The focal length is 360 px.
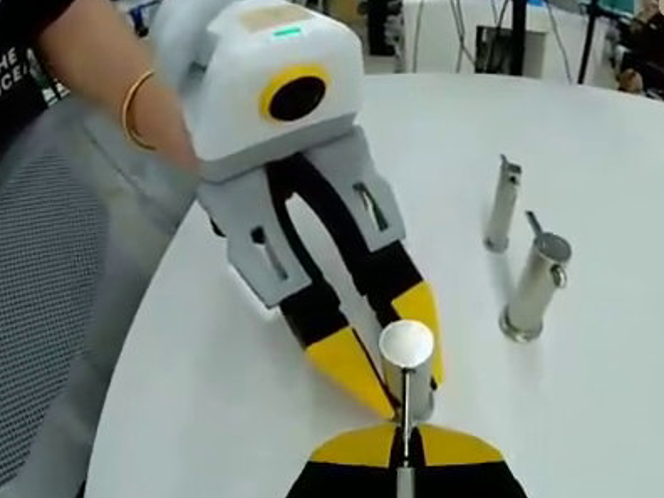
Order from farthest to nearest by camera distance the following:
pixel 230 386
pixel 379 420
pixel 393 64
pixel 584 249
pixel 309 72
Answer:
pixel 393 64, pixel 584 249, pixel 230 386, pixel 379 420, pixel 309 72

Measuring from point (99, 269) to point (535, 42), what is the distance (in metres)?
2.16

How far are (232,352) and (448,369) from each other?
12.5 centimetres

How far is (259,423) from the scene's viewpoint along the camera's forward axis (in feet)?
0.55

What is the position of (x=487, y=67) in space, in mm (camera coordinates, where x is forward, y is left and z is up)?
(1841, -911, 1145)

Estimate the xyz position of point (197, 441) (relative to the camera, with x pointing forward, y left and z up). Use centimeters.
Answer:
(16.4, 7.8, -10.2)

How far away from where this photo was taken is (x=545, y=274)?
5.40 inches

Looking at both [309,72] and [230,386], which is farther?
[230,386]

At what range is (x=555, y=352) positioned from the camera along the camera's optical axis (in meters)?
0.16

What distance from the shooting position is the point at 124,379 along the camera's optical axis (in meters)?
0.20

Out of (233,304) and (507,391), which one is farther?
(233,304)

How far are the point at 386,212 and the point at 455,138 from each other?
0.751ft

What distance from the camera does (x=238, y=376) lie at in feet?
0.62

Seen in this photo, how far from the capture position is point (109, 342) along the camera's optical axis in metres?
0.27

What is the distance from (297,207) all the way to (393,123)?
16.9 centimetres

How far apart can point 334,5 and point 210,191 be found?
16.609ft

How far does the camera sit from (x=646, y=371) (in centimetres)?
13.6

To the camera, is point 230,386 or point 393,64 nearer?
point 230,386

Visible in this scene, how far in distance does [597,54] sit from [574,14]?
0.907ft

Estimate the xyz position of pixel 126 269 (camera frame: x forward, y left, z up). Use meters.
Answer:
(0.301, 0.200, -0.016)

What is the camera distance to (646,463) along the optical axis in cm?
10.1

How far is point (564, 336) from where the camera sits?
0.17 metres

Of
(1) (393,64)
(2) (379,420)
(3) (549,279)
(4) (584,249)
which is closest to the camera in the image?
(3) (549,279)
